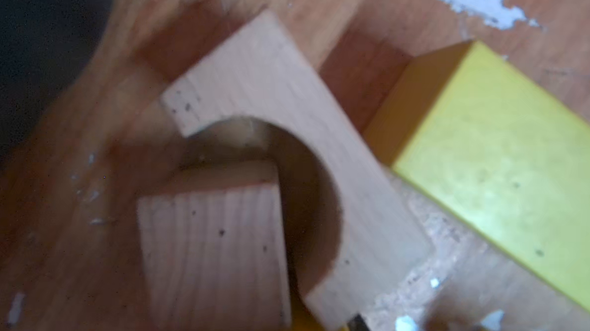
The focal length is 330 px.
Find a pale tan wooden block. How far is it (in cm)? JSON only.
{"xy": [210, 220], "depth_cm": 6.8}
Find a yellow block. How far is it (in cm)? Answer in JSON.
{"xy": [469, 131], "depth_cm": 6.6}
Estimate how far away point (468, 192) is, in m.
0.068
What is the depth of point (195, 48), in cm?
9.3
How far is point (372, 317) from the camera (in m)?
0.100
